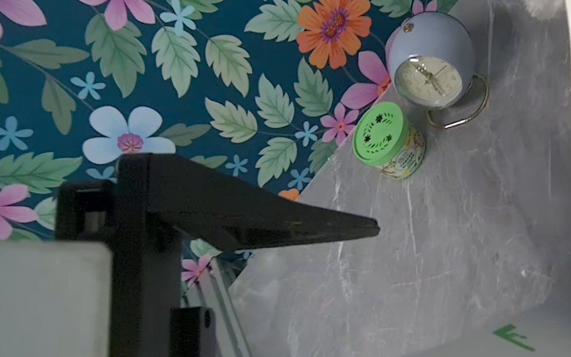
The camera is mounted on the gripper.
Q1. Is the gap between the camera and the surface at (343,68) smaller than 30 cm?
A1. nope

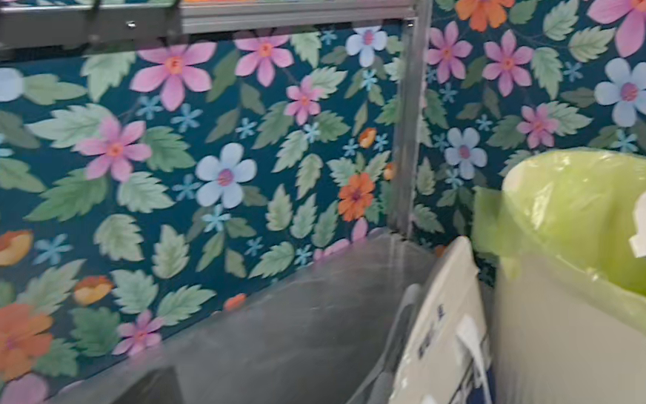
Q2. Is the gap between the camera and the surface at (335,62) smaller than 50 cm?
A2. nope

